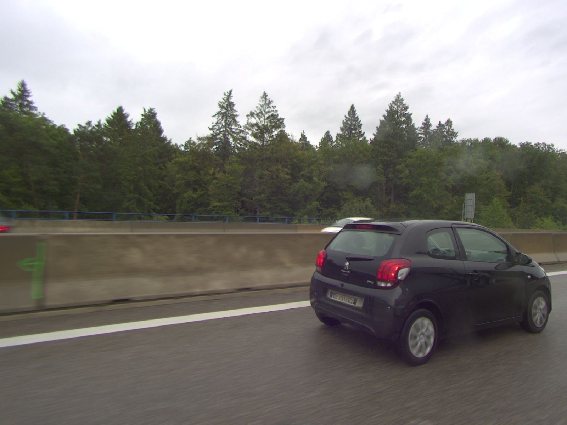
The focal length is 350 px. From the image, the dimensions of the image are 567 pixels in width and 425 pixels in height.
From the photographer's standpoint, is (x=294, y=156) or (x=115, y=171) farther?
(x=294, y=156)

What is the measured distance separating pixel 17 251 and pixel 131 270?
147 centimetres

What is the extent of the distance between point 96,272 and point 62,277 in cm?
43

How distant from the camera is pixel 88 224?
9380 millimetres

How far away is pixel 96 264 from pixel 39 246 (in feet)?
2.51

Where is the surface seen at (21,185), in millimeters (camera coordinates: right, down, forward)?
(-26897, -2714, 36540)

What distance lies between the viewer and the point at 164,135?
7369 centimetres

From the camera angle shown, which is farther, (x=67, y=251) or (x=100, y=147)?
(x=100, y=147)

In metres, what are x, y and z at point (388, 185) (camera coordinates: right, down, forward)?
(23.90, -5.82, 78.55)

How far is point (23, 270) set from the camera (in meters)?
4.91

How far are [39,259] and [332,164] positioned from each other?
220ft

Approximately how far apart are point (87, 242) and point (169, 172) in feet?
208

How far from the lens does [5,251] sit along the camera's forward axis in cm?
480

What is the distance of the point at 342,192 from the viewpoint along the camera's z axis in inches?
2823

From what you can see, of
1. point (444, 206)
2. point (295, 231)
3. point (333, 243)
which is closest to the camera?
point (333, 243)

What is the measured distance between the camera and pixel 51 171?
122 ft

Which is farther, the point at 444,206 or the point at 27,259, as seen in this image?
the point at 444,206

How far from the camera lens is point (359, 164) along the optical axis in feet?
230

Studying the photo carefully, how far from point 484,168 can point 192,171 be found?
202 feet

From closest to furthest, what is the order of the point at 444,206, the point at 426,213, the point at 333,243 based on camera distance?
the point at 333,243 < the point at 426,213 < the point at 444,206

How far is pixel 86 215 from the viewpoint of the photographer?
946 cm

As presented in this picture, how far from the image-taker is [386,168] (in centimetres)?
7472

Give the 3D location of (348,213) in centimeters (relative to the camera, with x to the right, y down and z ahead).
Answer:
(822, 16, 4385)
